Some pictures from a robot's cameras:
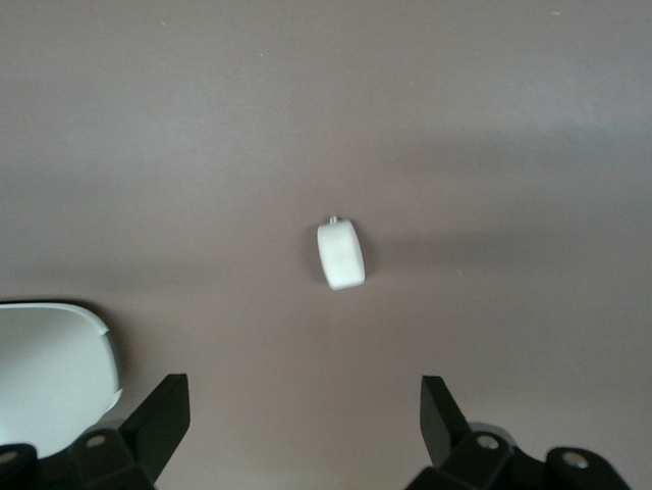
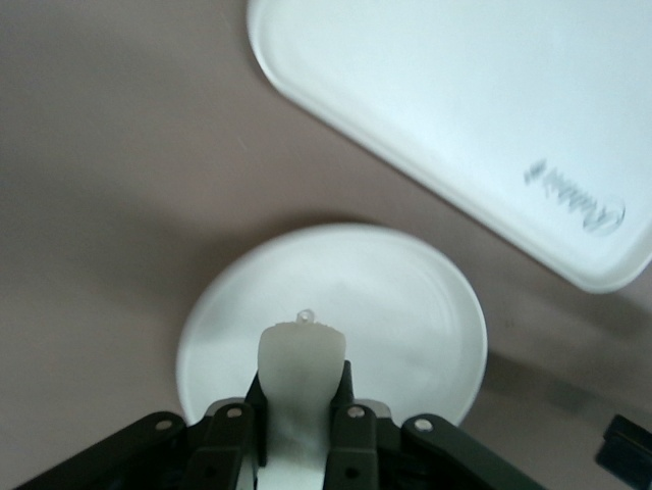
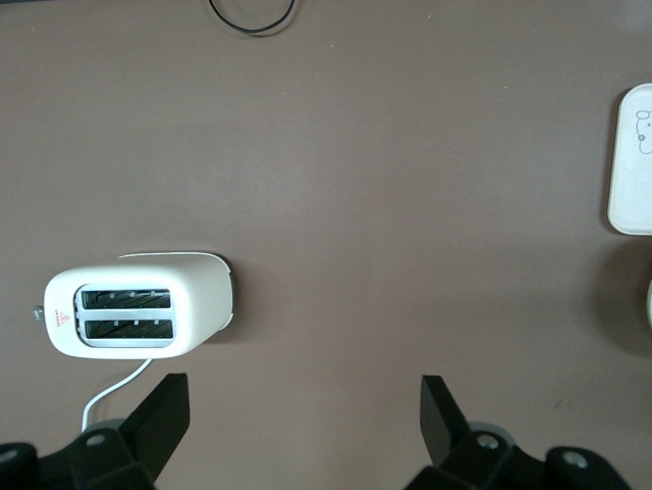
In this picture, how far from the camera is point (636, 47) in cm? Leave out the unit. 57.8
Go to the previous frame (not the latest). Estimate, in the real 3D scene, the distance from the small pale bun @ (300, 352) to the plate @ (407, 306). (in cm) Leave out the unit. 14.1
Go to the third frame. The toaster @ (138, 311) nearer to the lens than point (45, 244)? Yep
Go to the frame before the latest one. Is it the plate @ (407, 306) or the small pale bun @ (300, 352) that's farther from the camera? plate
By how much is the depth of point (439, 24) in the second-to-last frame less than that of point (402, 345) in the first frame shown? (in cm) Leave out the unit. 21.3
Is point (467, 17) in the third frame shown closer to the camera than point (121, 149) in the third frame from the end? Nope
